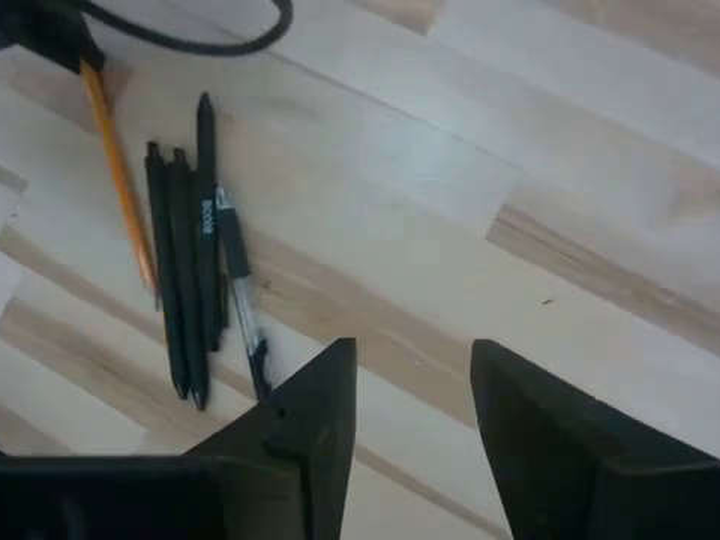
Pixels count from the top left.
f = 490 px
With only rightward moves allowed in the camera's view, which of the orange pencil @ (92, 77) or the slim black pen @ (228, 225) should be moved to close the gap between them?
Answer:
the orange pencil
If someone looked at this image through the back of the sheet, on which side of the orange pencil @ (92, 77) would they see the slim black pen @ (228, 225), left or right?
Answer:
left
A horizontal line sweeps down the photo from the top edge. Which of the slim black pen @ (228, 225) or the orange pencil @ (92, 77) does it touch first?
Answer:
the orange pencil
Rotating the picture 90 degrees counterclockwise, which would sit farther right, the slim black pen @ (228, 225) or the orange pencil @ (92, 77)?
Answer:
the slim black pen
